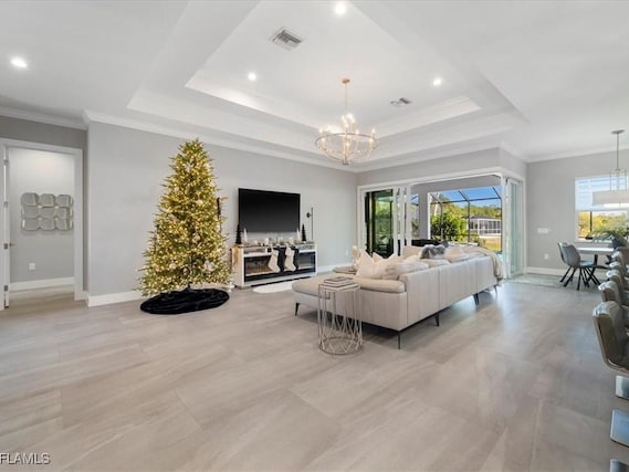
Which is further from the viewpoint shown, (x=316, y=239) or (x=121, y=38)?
(x=316, y=239)

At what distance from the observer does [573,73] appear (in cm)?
338

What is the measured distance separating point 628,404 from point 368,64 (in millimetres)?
4244

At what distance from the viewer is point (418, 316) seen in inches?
127

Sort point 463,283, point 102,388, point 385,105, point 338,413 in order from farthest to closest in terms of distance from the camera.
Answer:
point 385,105, point 463,283, point 102,388, point 338,413

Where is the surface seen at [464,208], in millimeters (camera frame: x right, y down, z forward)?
(4921, -894, 9482)

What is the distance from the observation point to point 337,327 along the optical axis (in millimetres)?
3607

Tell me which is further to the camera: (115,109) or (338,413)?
(115,109)

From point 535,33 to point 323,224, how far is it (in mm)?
5762

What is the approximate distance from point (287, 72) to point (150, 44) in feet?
5.85

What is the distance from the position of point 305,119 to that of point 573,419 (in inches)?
221

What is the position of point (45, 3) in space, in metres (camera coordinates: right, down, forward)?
(-2.19, -1.90, 2.54)

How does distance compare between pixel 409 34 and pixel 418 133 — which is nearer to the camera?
pixel 409 34

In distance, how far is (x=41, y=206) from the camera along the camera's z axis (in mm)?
6448

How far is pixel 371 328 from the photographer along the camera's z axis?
3584 mm

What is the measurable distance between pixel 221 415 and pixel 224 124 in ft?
16.1

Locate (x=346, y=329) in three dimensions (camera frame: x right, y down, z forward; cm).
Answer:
(39, 112, 352)

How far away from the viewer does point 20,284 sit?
619cm

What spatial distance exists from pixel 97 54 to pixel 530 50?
451cm

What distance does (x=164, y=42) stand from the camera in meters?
3.05

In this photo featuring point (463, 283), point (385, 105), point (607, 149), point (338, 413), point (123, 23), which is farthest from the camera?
point (607, 149)

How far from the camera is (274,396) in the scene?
2.16 m

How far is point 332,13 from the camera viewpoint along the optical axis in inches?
120
